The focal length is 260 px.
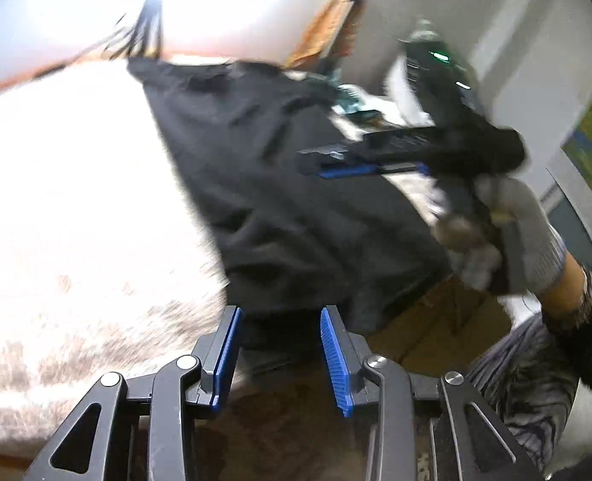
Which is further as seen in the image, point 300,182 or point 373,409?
point 300,182

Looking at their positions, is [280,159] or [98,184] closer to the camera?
[98,184]

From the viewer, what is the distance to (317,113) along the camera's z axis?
15.69 inches

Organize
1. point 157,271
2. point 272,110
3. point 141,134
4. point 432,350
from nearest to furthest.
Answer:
1. point 157,271
2. point 141,134
3. point 272,110
4. point 432,350

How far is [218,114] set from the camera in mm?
275

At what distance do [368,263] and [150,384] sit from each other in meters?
0.198

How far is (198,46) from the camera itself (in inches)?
17.84

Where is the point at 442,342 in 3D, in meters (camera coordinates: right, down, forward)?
(0.530, 0.360, 0.778)

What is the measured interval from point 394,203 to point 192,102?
28.4 centimetres

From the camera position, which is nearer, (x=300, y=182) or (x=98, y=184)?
(x=98, y=184)

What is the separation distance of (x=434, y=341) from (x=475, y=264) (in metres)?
0.764

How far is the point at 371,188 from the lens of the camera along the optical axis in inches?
12.34

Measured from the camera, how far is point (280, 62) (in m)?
0.597

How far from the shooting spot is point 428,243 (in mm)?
287

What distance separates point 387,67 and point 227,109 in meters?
0.774

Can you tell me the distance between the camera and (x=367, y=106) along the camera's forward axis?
518 mm

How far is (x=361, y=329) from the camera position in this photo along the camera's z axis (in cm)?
17.9

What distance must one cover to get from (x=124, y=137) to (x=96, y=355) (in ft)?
0.672

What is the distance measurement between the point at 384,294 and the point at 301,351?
0.312ft

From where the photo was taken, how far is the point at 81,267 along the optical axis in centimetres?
12.0

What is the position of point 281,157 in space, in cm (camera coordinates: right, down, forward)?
(-1.5, -9.0, 27.4)

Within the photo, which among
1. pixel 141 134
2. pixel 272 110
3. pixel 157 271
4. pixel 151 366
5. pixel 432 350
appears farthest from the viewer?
pixel 432 350

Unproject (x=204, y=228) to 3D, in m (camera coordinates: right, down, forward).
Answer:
(-0.065, -0.009, 0.179)
